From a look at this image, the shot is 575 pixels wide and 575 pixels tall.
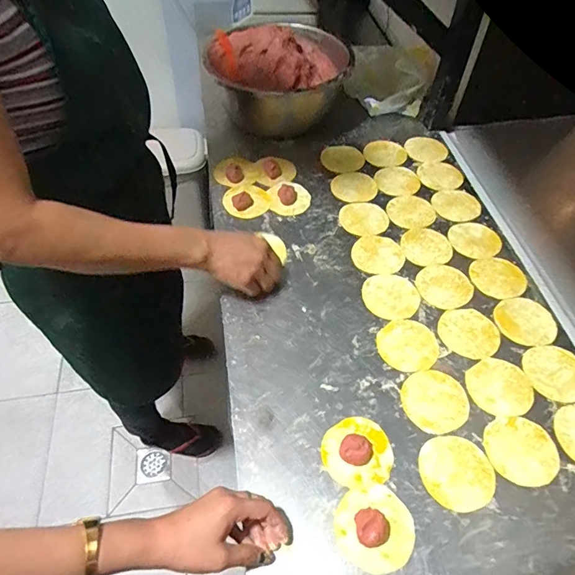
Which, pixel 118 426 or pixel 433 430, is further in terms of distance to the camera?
pixel 118 426

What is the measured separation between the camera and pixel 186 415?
1392 millimetres

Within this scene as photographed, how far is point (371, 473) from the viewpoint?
0.505 metres

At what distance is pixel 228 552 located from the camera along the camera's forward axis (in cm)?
41.0

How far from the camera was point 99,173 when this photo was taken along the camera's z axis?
0.659 m

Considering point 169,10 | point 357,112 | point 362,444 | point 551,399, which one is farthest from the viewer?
point 169,10

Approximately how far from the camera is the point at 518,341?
2.018ft

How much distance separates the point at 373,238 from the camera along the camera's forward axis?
0.728 meters

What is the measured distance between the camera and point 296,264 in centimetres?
69.3

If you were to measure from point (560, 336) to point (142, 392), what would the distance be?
33.59 inches

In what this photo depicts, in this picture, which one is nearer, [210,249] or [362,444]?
[362,444]

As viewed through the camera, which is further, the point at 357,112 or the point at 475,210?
the point at 357,112

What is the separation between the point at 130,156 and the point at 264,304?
1.018ft

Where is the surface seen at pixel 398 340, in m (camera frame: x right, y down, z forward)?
(0.156, 0.074, 0.612)

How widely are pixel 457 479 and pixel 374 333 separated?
0.678ft

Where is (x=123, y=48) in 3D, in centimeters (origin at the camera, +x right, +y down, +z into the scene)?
(-20.8, -30.4, 55.8)

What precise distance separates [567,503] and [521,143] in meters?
0.724

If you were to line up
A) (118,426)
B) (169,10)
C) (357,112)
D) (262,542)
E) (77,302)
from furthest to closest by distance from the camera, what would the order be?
(118,426), (169,10), (357,112), (77,302), (262,542)

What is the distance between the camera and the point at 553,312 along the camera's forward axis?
65.2 centimetres

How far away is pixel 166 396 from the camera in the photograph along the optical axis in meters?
1.356

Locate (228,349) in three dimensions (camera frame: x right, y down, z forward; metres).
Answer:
(-0.080, 0.084, 0.596)

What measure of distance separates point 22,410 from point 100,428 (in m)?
0.266

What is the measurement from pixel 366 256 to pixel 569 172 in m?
0.510
